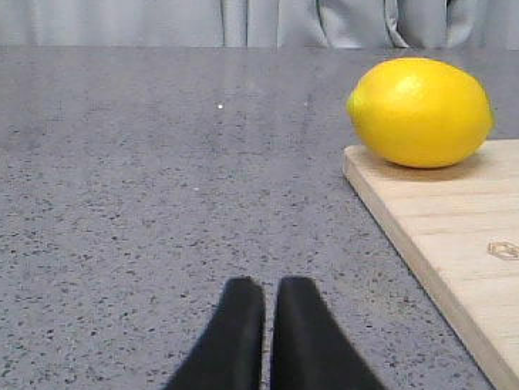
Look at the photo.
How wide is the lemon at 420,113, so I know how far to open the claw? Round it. 8 cm.
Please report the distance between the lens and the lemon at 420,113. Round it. 38 cm.
